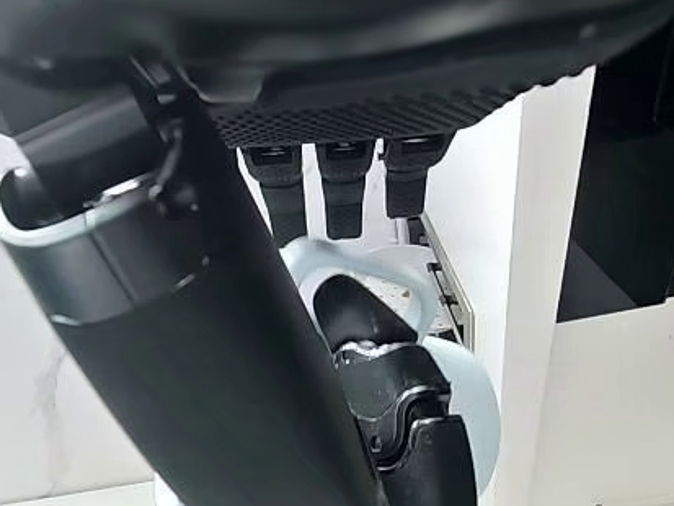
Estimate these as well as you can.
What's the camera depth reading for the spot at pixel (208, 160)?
That's 68 millimeters.
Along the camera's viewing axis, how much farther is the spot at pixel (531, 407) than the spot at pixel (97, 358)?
Estimated 413 millimeters.
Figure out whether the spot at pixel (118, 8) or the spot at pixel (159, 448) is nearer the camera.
The closer one is the spot at pixel (118, 8).
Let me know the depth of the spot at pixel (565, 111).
The spot at pixel (565, 111) sits about 322 millimeters away.
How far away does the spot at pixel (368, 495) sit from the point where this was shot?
Roughly 95 millimeters from the viewpoint.
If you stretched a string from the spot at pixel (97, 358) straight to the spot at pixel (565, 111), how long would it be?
My estimate is 322 millimeters.
